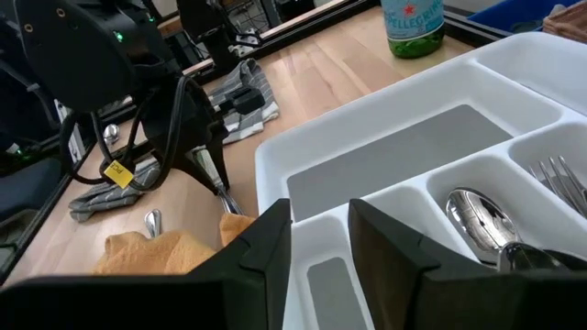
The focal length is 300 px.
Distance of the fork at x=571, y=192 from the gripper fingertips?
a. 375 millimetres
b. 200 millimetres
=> b. 200 millimetres
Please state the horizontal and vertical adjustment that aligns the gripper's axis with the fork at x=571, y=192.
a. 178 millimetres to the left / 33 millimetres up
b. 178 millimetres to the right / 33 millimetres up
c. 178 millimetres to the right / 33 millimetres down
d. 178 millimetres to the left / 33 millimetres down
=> c. 178 millimetres to the right / 33 millimetres down
